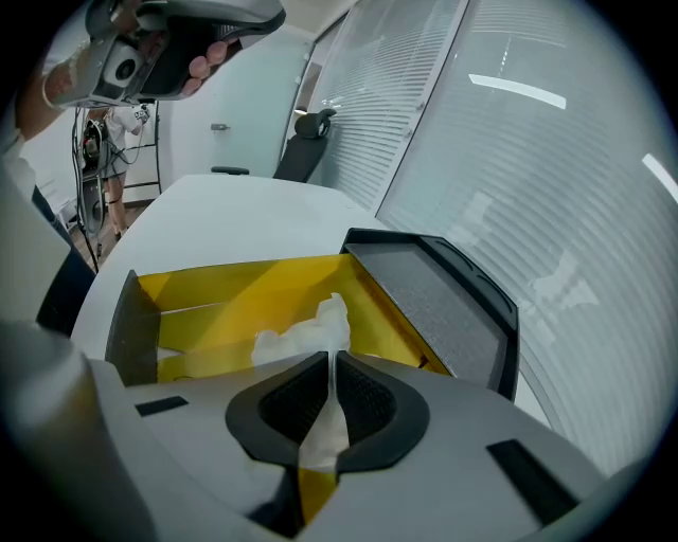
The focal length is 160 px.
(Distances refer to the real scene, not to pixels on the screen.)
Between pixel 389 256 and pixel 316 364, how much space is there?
5.60 inches

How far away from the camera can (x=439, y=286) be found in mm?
173

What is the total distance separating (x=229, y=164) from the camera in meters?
1.430

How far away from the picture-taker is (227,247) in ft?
0.673

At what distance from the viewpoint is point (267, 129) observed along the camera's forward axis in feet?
4.577

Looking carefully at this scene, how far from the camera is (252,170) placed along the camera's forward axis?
162.8 cm

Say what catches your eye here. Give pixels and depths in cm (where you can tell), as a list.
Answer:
- open box (229, 288)
- white crumpled paper (301, 337): 11.7 cm

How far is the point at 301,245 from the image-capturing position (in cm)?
26.4

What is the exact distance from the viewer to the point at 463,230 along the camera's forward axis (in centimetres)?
29.6

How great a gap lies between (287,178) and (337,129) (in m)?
0.356

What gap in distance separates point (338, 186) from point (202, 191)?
54.3cm

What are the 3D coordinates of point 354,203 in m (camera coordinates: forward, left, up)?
(0.554, -0.055, 0.244)

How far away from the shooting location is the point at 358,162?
55.4 centimetres

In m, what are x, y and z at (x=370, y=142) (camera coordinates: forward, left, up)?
(0.490, -0.114, 0.473)

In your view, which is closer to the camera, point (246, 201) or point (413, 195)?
point (246, 201)

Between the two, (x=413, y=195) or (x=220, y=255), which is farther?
(x=413, y=195)

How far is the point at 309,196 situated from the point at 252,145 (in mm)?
1808

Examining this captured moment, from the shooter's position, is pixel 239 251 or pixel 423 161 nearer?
pixel 239 251
